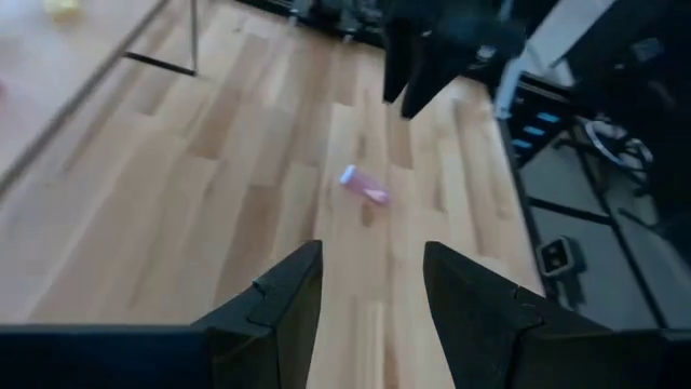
### How far must the fingertips go to be at the pink bottle in millimeters? A rough figure will do.
368 mm.

